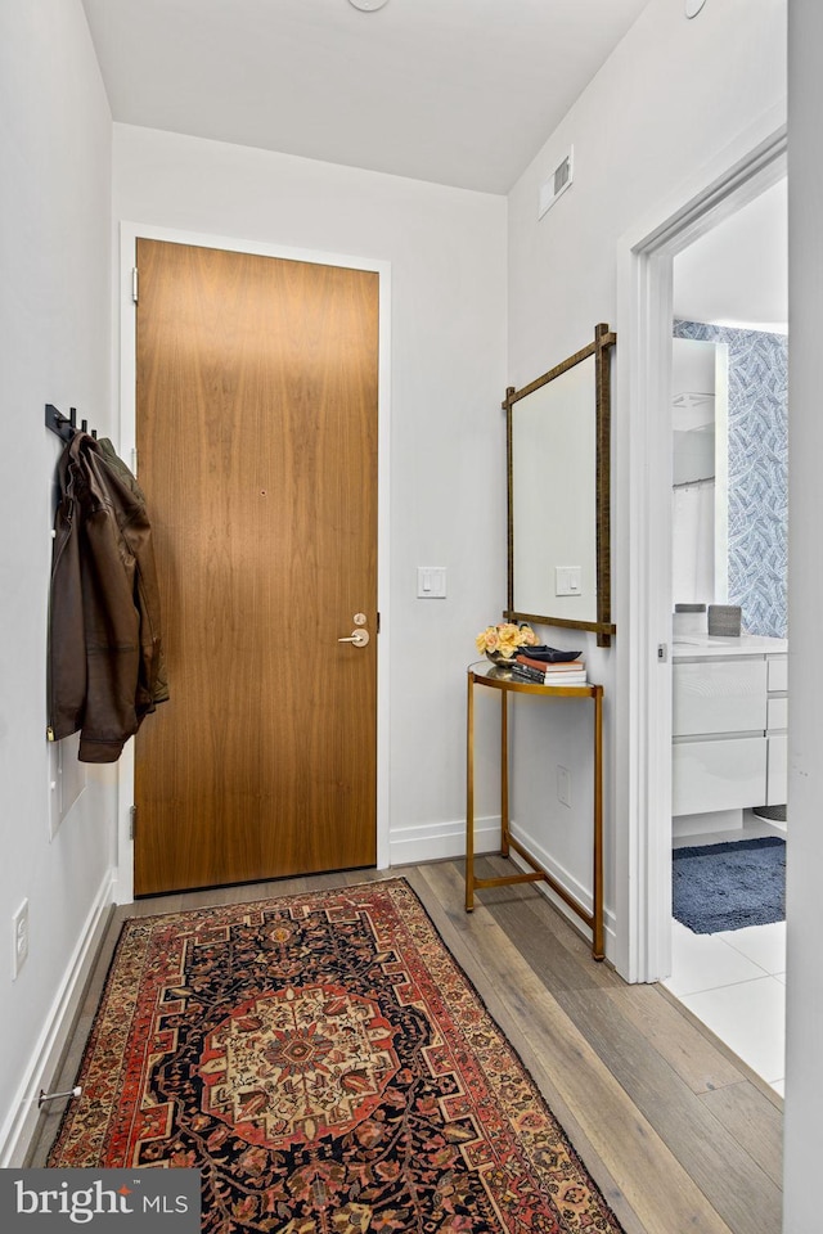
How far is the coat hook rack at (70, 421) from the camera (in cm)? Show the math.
Edge pixels: (46, 404), (96, 437)
Real size ~ 14.8 cm
Size in pixels = sqrt((96 - 46)**2 + (437 - 404)**2) = 60 px
Focal length ~ 670 px
Depth = focal length * real size / size in pixels = 670 * 14.8 / 60 = 165.3 cm
